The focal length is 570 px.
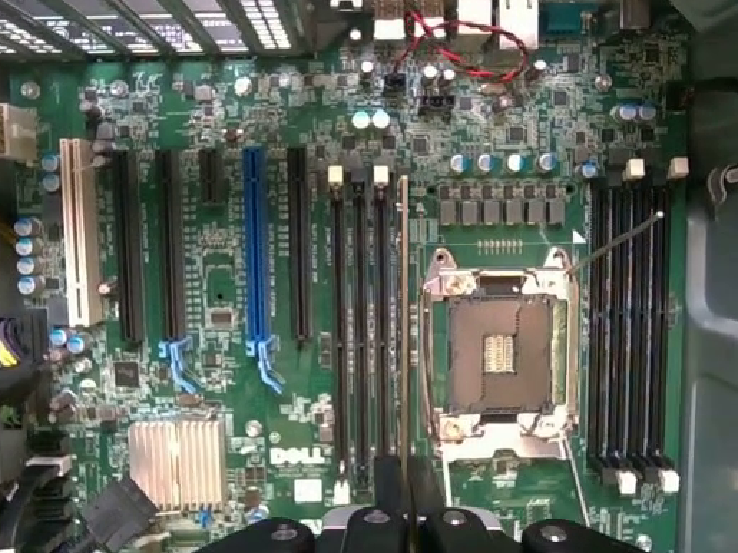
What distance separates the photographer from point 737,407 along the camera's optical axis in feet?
0.803

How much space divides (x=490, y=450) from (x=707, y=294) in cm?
12.7

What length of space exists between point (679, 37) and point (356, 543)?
0.916 feet

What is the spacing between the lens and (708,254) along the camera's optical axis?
0.874ft

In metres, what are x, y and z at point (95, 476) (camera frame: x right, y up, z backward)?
(-0.137, -0.100, -0.281)

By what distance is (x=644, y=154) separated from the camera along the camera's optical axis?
266mm

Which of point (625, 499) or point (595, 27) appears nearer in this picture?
point (595, 27)

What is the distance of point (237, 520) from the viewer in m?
0.284

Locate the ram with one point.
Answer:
(404, 328)

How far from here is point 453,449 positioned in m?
0.274

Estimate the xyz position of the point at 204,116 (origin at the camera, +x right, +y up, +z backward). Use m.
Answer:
(-0.079, 0.076, -0.265)

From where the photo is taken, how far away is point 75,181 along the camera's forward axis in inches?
9.95

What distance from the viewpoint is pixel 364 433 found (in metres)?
0.279

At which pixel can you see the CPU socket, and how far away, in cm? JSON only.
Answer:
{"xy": [497, 356], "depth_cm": 27.8}

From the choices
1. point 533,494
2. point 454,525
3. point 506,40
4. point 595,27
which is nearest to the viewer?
point 454,525

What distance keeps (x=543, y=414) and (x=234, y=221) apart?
7.01 inches

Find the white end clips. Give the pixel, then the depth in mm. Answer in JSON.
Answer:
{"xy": [336, 175], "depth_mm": 250}

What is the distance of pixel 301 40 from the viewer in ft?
0.793

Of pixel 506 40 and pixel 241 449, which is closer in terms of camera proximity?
pixel 506 40

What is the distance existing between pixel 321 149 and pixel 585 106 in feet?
0.420
